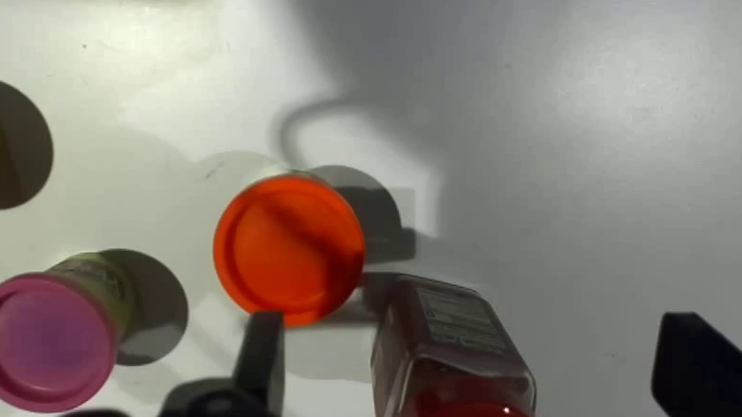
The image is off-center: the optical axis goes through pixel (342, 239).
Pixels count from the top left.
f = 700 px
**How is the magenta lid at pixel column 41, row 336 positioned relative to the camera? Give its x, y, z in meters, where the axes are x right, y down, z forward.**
(-0.106, 0.034, 0.245)

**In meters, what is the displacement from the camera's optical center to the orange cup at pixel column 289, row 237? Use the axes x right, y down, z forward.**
(-0.018, -0.001, 0.233)

